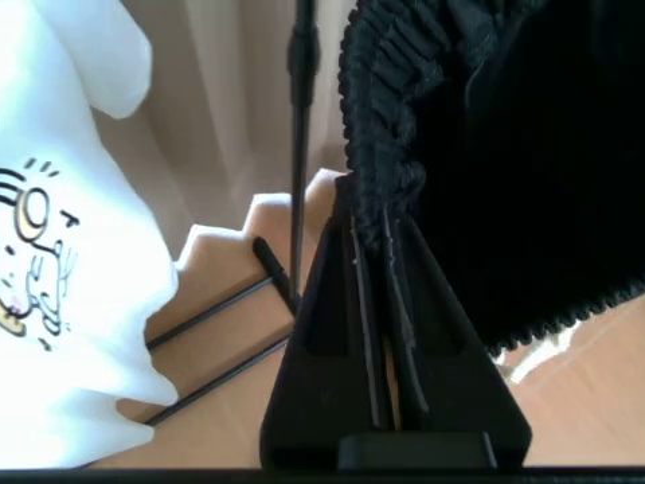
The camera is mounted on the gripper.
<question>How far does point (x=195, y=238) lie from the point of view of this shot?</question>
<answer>The camera is 121.3 cm from point (x=195, y=238).</answer>
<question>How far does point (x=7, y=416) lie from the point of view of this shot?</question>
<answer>The camera is 40.6 cm from point (x=7, y=416).</answer>
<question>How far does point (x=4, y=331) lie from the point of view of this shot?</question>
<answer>The camera is 37.7 cm from point (x=4, y=331).</answer>
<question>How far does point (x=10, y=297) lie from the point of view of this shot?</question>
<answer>The camera is 40.0 cm from point (x=10, y=297).</answer>
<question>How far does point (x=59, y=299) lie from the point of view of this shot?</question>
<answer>The camera is 49.3 cm from point (x=59, y=299).</answer>
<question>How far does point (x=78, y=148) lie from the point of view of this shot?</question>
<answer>The camera is 46.7 cm from point (x=78, y=148).</answer>
